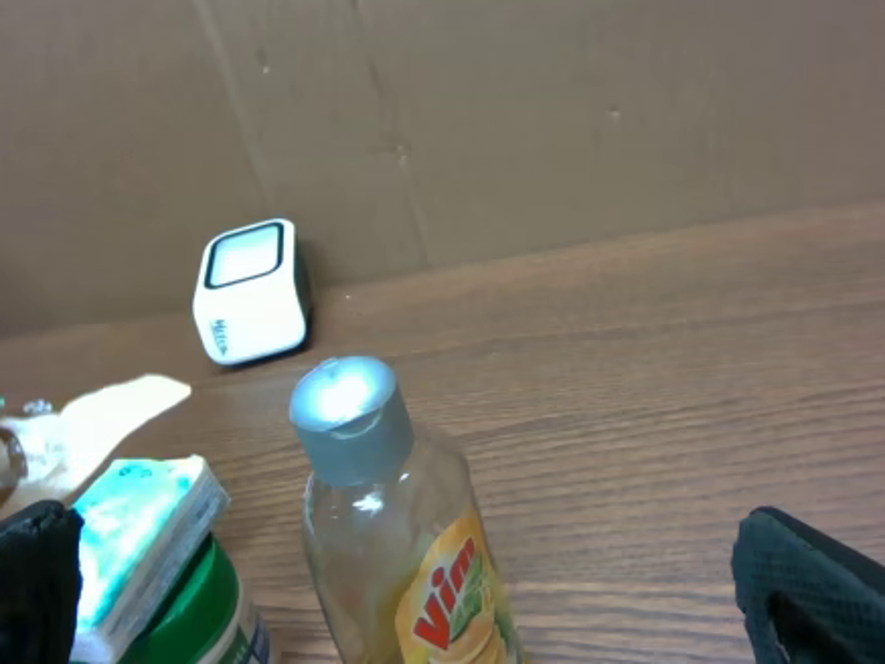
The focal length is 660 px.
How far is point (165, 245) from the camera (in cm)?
71.2
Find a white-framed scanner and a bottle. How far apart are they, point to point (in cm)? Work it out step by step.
White-framed scanner: pixel (254, 282), depth ~ 55.6 cm
Bottle: pixel (397, 551), depth ~ 18.6 cm
Gap across the image ~ 15.9 cm
Depth gap = 55.6 - 18.6 = 37.0 cm
Total distance = sqrt(gap across the image**2 + depth gap**2) = sqrt(15.9**2 + 37.0**2) = 40.3 cm
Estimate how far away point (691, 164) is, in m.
0.562
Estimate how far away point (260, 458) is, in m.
0.443
